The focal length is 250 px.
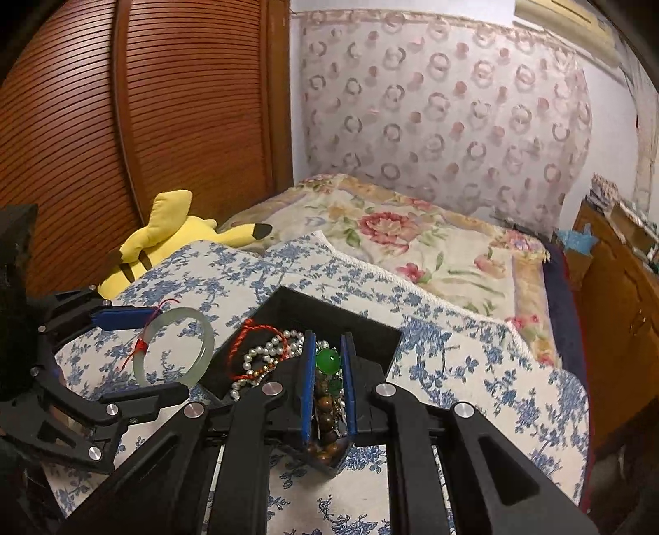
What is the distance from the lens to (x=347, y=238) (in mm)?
944

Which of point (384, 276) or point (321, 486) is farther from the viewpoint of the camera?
point (384, 276)

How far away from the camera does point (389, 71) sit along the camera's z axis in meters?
1.352

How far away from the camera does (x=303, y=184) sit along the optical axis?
127.1cm

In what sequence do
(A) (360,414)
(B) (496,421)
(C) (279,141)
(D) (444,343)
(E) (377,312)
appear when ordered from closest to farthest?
1. (A) (360,414)
2. (B) (496,421)
3. (D) (444,343)
4. (E) (377,312)
5. (C) (279,141)

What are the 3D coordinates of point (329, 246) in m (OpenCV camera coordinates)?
(0.005, -0.108, 0.867)

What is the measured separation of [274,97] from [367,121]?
0.932 m

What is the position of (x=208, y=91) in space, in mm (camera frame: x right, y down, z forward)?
(-464, -720, 704)

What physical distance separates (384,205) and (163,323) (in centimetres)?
116.4

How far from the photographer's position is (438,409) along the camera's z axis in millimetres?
70

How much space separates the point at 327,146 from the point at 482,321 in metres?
1.914

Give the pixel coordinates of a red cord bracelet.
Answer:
[251,345]

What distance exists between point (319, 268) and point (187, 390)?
587mm

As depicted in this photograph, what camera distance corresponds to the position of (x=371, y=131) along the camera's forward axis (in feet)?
5.642

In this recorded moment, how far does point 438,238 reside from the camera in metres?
0.971

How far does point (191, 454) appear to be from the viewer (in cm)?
4.8

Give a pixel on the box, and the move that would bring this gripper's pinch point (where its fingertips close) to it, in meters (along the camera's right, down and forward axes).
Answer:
(370, 329), offset (0.036, 0.009, 0.089)

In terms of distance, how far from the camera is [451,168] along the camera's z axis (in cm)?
160.1

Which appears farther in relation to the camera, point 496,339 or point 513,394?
point 496,339

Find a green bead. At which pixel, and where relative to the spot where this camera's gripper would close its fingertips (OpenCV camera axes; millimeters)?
[328, 361], offset (-1, 3, -14)
